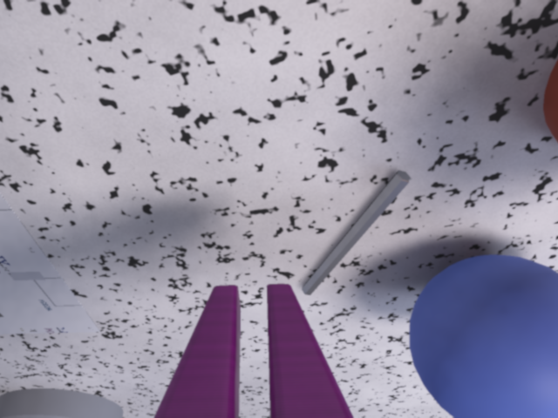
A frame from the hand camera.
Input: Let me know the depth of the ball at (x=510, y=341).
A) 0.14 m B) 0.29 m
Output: A
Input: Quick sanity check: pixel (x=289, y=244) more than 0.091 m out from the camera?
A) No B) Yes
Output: B
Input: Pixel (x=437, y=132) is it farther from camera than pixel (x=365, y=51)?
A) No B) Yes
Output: B
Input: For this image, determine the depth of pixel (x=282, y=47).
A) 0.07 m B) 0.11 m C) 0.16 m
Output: B
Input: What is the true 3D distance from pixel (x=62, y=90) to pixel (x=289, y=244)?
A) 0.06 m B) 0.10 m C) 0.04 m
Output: B
